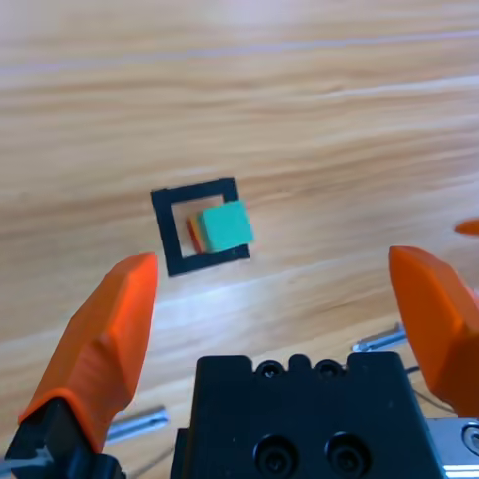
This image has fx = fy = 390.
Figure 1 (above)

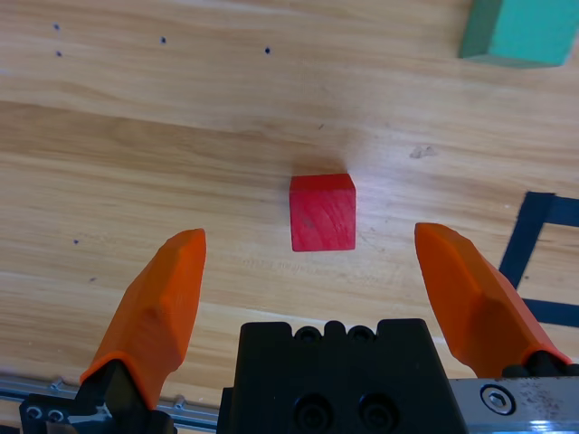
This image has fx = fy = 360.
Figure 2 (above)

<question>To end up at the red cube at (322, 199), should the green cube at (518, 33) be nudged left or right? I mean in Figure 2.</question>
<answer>Left.</answer>
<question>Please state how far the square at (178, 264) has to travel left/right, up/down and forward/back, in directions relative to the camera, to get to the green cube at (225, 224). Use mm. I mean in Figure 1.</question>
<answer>59 mm right / 45 mm up / 62 mm back.</answer>
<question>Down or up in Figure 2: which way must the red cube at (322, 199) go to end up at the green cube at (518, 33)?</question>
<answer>Up.</answer>
